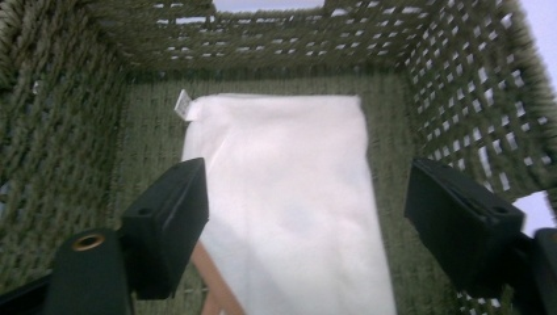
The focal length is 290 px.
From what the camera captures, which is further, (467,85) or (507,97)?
(467,85)

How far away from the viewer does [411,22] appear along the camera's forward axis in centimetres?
21.7

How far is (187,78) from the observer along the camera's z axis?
254 millimetres

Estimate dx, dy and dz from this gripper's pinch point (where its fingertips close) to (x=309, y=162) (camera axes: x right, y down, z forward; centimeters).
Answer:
(1.4, -0.4, 10.5)

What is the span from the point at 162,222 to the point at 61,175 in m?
0.141

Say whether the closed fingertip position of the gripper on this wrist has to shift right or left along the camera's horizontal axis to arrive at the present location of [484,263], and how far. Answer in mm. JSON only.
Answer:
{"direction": "right", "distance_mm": 38}

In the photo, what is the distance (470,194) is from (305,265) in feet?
0.489

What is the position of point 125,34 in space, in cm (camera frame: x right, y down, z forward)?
(-11.6, -9.3, 21.3)

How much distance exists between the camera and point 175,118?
24.2 cm

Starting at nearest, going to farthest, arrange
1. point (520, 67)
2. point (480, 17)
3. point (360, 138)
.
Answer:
point (520, 67), point (480, 17), point (360, 138)

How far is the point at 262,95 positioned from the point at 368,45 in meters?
0.098

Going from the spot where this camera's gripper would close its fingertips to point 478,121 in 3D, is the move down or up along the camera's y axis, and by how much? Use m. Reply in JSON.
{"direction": "up", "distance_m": 0.029}

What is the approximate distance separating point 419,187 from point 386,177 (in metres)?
0.150

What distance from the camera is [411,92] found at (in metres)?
0.247

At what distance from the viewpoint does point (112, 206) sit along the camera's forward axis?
0.712ft

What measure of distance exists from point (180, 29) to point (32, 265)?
0.569 feet

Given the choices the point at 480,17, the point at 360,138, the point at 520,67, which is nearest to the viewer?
the point at 520,67

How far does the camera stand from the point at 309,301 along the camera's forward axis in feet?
0.638

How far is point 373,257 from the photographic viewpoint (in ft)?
0.668

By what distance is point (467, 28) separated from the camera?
0.579 feet

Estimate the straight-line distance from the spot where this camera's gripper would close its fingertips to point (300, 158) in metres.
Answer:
0.107

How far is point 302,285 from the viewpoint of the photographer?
19.8 centimetres

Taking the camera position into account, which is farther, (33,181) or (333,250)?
(333,250)

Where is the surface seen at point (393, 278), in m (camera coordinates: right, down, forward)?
(0.083, 0.088, 0.206)

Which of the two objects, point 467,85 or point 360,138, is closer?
point 467,85

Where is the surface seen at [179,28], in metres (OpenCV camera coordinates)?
(-0.074, -0.096, 0.210)

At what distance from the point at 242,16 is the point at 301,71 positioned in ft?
0.243
